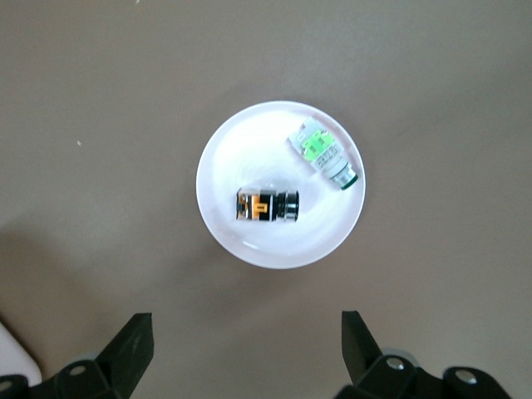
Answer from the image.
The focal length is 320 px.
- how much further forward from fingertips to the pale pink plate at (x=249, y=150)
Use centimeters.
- 20.8 cm
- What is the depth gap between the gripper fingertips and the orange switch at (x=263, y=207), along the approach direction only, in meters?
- 0.178 m
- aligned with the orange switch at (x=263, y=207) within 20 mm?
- No
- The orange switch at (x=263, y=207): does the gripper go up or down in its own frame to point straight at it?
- Up
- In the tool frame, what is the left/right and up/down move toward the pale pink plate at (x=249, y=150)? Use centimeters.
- 0.7 cm to the left, 9.3 cm up
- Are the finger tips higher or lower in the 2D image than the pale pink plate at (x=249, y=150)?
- Lower
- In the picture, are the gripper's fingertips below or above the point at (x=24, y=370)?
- Above
